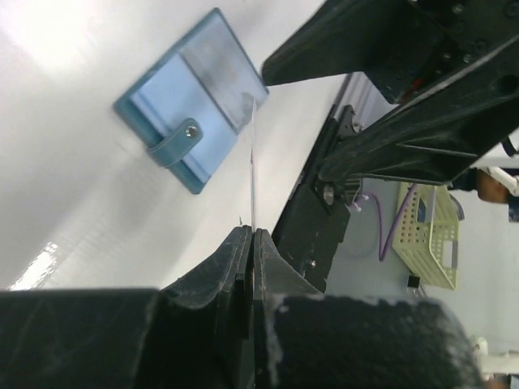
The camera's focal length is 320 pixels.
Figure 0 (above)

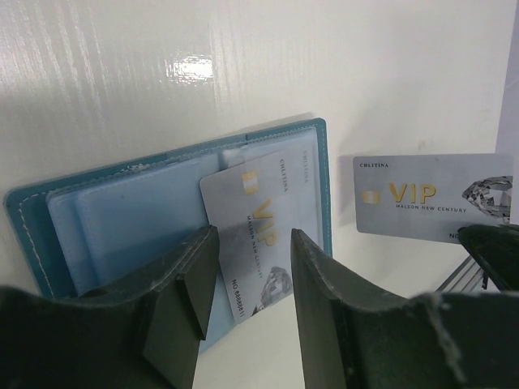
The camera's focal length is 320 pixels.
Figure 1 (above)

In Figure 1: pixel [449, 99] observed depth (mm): 343
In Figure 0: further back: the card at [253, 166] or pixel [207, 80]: card at [253, 166]
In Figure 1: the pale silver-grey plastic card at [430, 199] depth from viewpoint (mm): 187
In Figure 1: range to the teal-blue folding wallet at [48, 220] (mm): 116
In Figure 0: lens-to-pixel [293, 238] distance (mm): 409
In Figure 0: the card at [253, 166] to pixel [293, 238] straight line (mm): 119
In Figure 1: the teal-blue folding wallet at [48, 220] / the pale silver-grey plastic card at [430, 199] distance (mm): 192
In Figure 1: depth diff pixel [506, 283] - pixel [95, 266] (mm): 43
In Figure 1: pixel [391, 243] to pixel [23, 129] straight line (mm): 295
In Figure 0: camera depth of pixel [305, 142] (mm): 441
